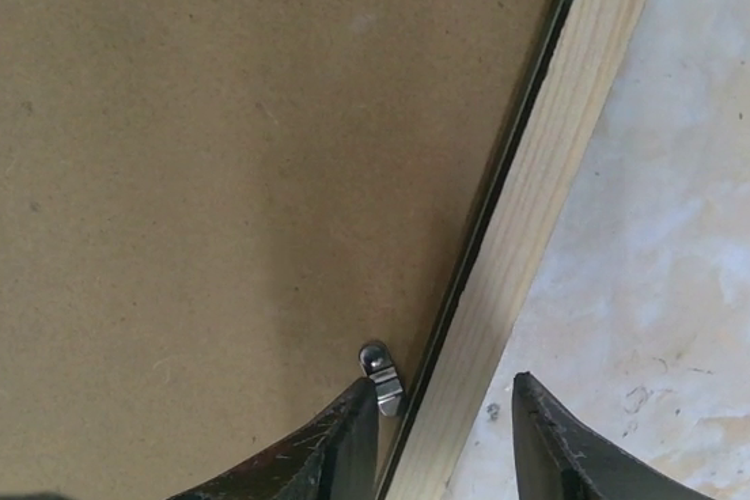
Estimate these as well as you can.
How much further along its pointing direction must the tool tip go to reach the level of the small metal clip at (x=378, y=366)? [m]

0.005

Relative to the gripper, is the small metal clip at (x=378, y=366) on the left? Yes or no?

Yes.

